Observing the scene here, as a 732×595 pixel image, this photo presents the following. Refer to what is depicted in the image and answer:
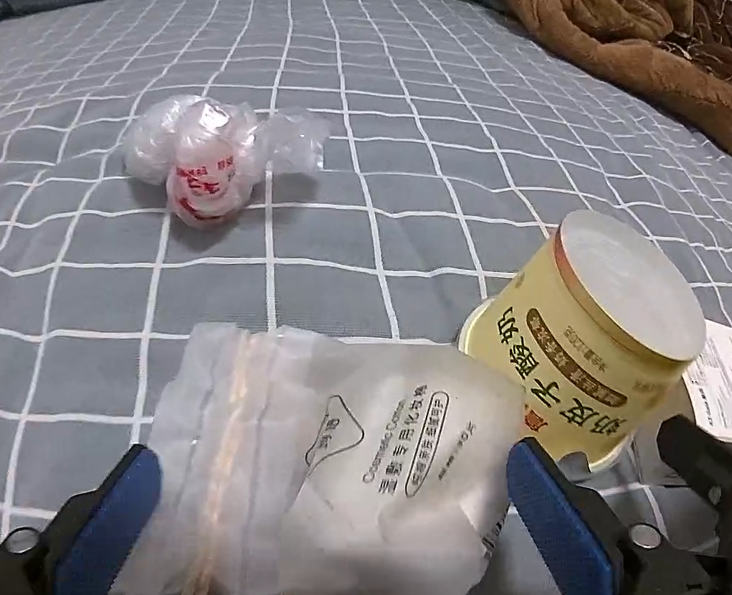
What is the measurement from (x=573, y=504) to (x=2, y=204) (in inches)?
11.62

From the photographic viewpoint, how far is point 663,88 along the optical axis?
0.459 metres

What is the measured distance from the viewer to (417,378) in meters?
0.122

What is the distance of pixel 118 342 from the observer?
0.490 feet

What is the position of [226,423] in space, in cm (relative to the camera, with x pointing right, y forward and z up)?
(-4.6, 13.8, -4.2)

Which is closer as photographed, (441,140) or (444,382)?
(444,382)

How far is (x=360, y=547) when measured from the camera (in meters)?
0.088

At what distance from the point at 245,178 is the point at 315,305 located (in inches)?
2.46

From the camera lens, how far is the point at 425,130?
284 mm

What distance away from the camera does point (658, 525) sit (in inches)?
5.17

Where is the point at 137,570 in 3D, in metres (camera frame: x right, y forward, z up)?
(-0.067, 0.099, -0.081)

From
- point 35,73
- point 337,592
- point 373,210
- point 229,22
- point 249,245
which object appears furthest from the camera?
point 229,22

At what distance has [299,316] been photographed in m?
0.174

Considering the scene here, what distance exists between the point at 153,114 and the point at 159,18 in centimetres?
42.0

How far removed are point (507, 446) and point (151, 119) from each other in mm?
185

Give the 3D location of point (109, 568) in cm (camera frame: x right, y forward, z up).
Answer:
(-5.4, 6.9, -5.7)

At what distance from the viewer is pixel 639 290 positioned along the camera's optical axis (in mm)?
119

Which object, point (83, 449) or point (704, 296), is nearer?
point (83, 449)

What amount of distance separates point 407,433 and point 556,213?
0.195 metres

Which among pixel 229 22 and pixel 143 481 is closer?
pixel 143 481

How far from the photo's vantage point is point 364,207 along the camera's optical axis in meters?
0.219

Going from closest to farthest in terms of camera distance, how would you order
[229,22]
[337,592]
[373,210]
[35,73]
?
[337,592]
[373,210]
[35,73]
[229,22]

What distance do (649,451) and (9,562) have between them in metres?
0.210
